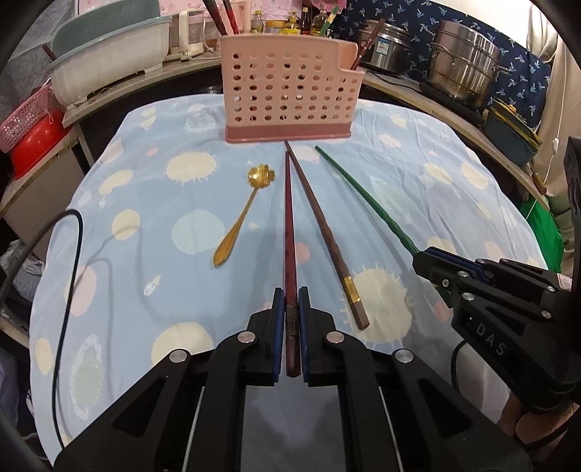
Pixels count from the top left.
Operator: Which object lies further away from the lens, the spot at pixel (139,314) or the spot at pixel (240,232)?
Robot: The spot at pixel (240,232)
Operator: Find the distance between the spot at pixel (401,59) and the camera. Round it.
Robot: Around 67 centimetres
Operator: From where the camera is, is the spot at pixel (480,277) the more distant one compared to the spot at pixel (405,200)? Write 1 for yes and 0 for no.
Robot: 0
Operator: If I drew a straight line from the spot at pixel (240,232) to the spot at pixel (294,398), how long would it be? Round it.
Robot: Around 13 centimetres
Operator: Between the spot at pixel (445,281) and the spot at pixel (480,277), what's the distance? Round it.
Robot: Around 3 centimetres
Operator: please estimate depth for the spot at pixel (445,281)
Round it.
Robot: Around 12 centimetres
